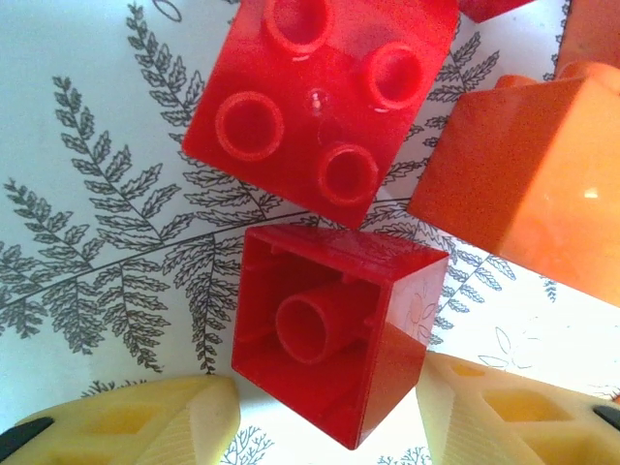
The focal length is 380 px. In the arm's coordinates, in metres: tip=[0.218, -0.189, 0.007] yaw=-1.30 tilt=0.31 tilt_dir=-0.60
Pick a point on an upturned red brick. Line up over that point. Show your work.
Upturned red brick: at (329, 333)
Going straight down, the gripper lands at: (320, 371)
Gap right in the picture ≈ -0.004 m
Gap up in the picture ≈ 0.024 m
Picture right, in the arm's axes = (cos(yaw), sin(yaw)) = (cos(-1.30), sin(-1.30)) = (0.267, -0.964)
Picture up, in the arm's axes = (-sin(yaw), cos(yaw)) = (0.964, 0.267)
Move = gap right * picture right + gap up * picture up = -0.004 * (0.267, -0.964) + 0.024 * (0.964, 0.267) = (0.022, 0.010) m
Target = tip + move = (0.218, -0.189) + (0.022, 0.010) = (0.240, -0.179) m
Distance to move = sqrt(0.022^2 + 0.010^2) = 0.024 m
Lined up to begin with (within 0.02 m)? 0.024 >= 0.02, so no
